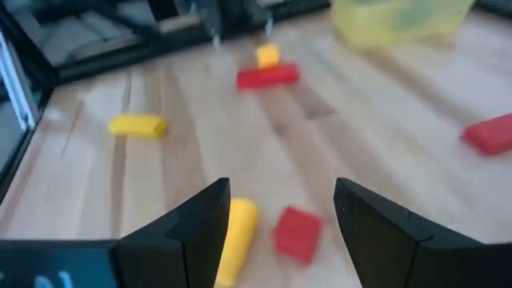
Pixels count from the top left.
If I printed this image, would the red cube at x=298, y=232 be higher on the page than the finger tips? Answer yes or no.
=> No
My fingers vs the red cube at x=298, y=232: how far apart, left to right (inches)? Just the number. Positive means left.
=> -0.7
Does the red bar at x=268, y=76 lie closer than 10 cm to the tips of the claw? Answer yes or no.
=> No
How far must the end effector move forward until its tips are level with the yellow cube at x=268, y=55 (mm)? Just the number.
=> 308
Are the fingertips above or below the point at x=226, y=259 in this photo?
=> Above
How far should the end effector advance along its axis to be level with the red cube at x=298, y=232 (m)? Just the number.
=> 0.060
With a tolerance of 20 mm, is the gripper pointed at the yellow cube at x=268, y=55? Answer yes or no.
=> No
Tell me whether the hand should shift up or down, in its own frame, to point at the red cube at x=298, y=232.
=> down
